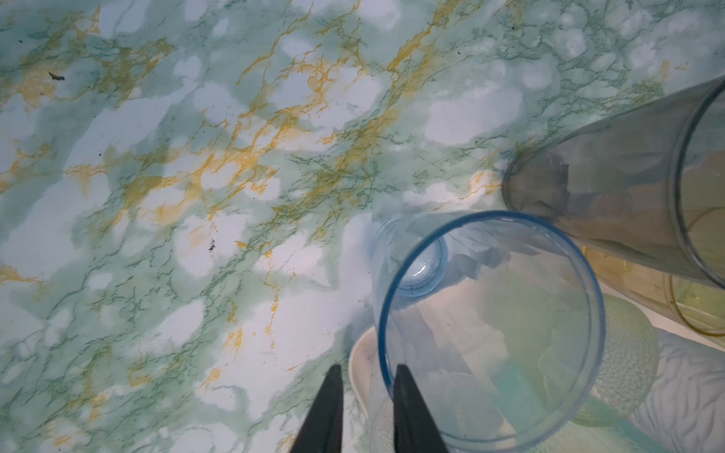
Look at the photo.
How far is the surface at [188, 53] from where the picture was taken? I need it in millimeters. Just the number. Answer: 214
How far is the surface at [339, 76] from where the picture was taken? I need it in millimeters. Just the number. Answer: 224
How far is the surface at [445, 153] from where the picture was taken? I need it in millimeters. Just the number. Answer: 236
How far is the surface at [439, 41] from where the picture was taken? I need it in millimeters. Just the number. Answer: 227
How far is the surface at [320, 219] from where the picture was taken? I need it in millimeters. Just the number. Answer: 234
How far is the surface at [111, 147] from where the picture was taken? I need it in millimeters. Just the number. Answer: 218
